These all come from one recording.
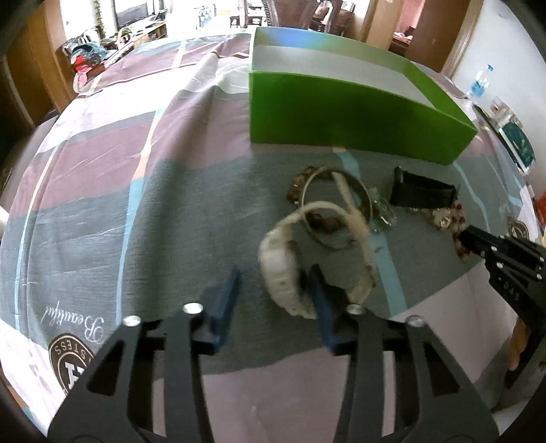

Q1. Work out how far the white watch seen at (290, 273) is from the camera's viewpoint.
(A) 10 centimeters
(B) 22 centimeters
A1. A

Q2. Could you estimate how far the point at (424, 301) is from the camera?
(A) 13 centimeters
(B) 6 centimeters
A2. A

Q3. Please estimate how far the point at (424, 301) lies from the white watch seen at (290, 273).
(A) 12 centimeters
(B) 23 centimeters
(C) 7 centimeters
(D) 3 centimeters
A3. A

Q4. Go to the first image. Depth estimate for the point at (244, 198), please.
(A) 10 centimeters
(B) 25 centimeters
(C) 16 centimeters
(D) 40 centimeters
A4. C

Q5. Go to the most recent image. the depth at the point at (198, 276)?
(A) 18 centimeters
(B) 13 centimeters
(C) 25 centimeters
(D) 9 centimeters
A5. B

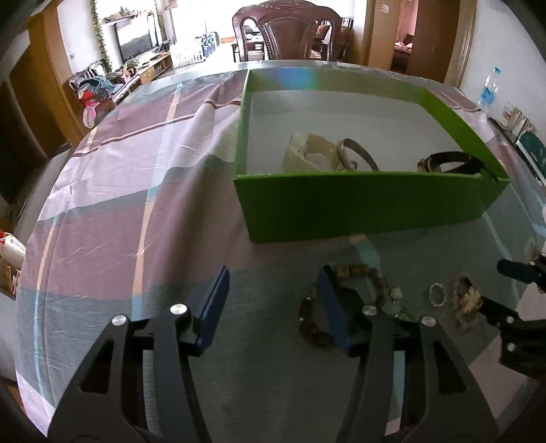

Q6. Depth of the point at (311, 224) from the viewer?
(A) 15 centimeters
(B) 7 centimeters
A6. A

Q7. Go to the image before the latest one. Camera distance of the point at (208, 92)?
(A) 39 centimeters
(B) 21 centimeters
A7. B

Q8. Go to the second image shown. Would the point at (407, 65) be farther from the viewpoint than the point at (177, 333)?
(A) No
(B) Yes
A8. B

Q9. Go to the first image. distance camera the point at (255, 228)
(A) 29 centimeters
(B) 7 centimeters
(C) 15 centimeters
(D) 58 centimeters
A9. C

